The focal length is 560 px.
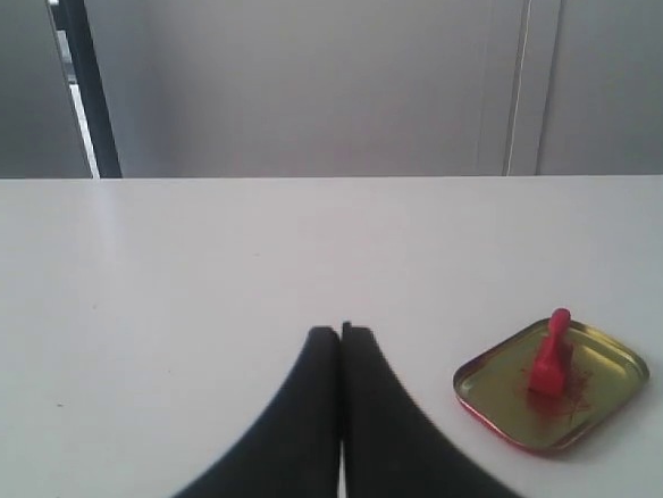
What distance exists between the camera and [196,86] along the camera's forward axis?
98.2 centimetres

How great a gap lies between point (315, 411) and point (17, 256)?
0.57m

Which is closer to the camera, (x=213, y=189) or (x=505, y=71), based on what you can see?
(x=213, y=189)

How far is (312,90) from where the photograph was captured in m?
0.97

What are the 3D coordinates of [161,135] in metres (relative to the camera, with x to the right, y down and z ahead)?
(-0.315, -0.210, 1.033)

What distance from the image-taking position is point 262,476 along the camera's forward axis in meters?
0.07

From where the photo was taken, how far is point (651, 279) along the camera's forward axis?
1.665 ft

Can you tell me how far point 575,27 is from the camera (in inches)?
35.44

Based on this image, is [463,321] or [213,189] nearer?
[463,321]

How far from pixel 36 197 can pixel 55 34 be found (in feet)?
1.16

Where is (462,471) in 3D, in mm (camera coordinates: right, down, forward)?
(16, 27, 70)

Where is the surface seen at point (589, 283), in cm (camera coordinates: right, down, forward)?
(22.8, 3.0, 50.1)

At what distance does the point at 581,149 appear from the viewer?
99.9 centimetres

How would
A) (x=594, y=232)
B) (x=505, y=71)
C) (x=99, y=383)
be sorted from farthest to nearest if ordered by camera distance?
(x=505, y=71) > (x=594, y=232) > (x=99, y=383)

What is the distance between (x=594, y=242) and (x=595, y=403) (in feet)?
0.81

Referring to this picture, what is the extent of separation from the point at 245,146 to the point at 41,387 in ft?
2.29

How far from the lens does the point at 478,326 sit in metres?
0.45

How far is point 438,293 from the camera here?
0.49m

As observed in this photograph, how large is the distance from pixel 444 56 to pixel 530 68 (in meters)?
0.15

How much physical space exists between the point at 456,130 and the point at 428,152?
0.210ft

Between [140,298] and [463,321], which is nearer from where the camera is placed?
[463,321]

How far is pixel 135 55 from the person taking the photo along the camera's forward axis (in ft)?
3.16

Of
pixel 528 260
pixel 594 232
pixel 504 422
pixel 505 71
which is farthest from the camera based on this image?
pixel 505 71
